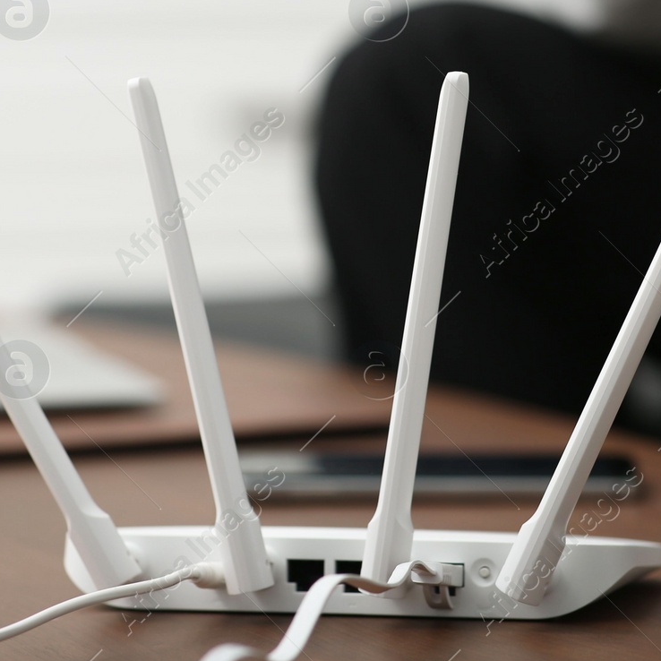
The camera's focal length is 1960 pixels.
Input: What depth would a depth sensor at the camera report for the router body?
A) 101 centimetres
B) 270 centimetres
C) 61 centimetres
D) 165 centimetres
Output: C
Input: I'd like the distance from the camera to the wi-fi router.
A) 122 centimetres
B) 60 centimetres
C) 30 centimetres
D) 15 centimetres
Output: B
Input: Which sits further from the lens, the spot at pixel (261, 434) or the spot at pixel (554, 397)?
A) the spot at pixel (261, 434)
B) the spot at pixel (554, 397)
Output: B
Input: depth of the smartphone @ (426, 481)
A) 36 centimetres
B) 17 centimetres
C) 75 centimetres
Output: C
Input: how far is the smartphone @ (426, 481) from the wi-fi router @ (386, 538) in real life
A) 26 centimetres
B) 74 centimetres
C) 44 centimetres
D) 15 centimetres
Output: D
Input: What's the distance between the router body @ (345, 555) and the spot at pixel (493, 253)?
A) 47 centimetres
B) 12 centimetres
C) 24 centimetres
Output: A
